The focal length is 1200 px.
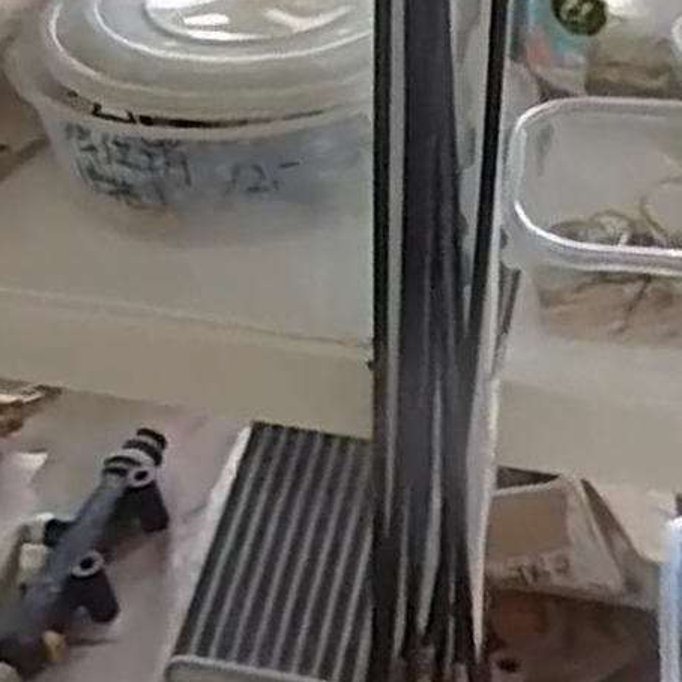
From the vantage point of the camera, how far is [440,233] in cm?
50.4

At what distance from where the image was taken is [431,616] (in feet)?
2.124

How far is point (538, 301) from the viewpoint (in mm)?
574

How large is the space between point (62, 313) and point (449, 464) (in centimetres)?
20.4

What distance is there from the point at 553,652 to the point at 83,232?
421mm

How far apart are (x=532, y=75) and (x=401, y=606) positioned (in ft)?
1.111

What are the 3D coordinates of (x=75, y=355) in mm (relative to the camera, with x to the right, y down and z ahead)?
(-133, 7, 604)

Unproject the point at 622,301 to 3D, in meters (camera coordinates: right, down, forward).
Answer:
(0.131, -0.019, 0.568)

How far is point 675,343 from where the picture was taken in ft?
1.837

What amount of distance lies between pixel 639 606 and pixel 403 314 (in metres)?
0.438

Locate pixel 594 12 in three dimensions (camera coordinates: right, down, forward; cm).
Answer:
(14.9, -19.3, 69.7)

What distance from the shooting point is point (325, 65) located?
604 mm

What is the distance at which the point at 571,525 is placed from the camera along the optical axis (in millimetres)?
839

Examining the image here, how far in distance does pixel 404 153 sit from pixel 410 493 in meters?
0.195

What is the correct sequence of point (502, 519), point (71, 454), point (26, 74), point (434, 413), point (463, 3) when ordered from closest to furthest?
point (463, 3)
point (434, 413)
point (26, 74)
point (502, 519)
point (71, 454)

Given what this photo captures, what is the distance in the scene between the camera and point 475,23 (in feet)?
1.468

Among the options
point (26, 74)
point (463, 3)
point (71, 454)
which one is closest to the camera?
point (463, 3)

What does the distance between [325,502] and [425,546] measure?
0.225 m

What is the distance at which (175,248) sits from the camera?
0.635 m

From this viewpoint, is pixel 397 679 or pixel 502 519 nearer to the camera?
pixel 397 679

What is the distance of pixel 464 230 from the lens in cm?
50.4

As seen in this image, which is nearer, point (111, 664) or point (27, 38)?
point (27, 38)

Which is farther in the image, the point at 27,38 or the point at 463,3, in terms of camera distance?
the point at 27,38
